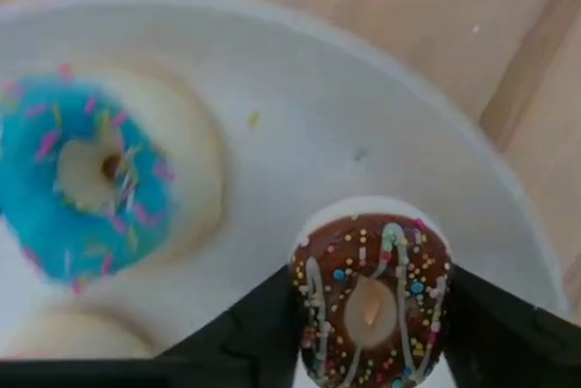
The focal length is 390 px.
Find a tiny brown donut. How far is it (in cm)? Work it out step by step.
Location: (371, 266)
Endpoints: (300, 310), (446, 289)
Size in the image = sqrt((446 - 300)^2 + (310 - 289)^2) = 148 px
Real size ≈ 3.3 cm
Depth = focal length * real size / size in the image = 390 * 3.3 / 148 = 8.7 cm
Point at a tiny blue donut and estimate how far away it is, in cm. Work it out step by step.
Location: (81, 175)
Endpoints: (20, 79), (130, 264)
Size in the image = sqrt((130 - 20)^2 + (264 - 79)^2) = 215 px
Real size ≈ 4.6 cm
Depth = focal length * real size / size in the image = 390 * 4.6 / 215 = 8.3 cm
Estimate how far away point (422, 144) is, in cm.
9.5
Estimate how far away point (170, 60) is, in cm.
8.9
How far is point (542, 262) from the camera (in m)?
0.12
